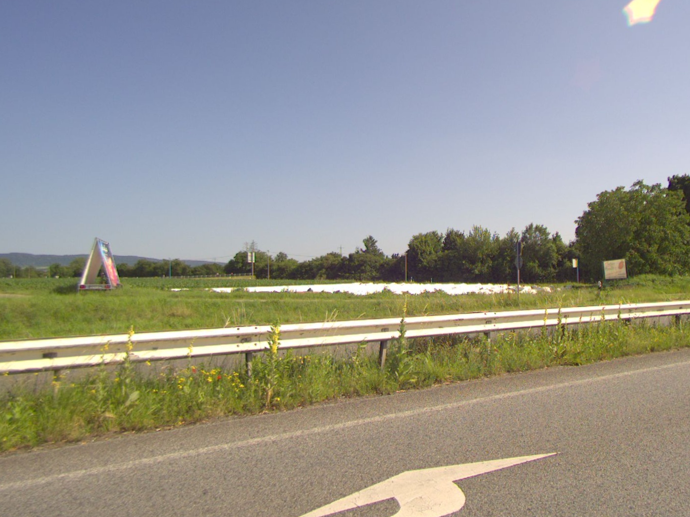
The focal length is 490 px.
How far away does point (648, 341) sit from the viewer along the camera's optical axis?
845 cm

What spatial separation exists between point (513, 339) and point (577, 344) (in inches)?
42.9

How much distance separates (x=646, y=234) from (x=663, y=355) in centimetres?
4313

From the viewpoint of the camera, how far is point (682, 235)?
4971cm

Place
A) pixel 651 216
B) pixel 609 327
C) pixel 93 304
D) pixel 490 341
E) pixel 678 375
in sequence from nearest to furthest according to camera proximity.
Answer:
1. pixel 678 375
2. pixel 490 341
3. pixel 609 327
4. pixel 93 304
5. pixel 651 216

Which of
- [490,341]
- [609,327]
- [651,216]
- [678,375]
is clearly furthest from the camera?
[651,216]

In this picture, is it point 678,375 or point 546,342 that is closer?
point 678,375

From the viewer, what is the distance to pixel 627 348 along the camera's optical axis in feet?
26.5

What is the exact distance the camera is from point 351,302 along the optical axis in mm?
20228

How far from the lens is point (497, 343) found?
7.23 m

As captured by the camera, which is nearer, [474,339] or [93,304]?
[474,339]

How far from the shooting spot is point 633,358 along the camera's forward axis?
283 inches

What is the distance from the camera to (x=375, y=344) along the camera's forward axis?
8.04 m

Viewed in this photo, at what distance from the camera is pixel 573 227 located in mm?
48547

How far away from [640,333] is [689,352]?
1.01 m

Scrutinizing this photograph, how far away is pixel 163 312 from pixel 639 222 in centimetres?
4349

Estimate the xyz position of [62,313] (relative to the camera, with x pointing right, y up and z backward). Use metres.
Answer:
(-9.16, -1.75, -16.83)

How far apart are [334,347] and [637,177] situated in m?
48.2

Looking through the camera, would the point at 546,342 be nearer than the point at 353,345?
No

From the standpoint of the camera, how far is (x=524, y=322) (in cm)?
826

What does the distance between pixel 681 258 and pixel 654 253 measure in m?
4.57

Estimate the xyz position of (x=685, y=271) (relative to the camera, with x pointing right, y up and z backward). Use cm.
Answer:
(3776, -136, -5049)

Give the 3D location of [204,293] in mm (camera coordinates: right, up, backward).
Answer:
(-6518, -1599, -23584)
